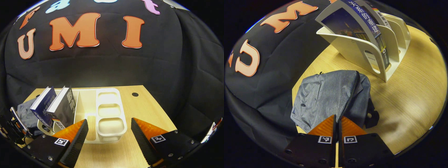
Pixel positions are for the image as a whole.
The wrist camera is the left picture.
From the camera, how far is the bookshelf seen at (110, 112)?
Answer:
About 297 mm from the camera.
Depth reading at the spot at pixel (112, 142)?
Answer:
I'd estimate 297 mm.
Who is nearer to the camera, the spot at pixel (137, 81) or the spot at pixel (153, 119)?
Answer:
The spot at pixel (153, 119) is the nearer one.
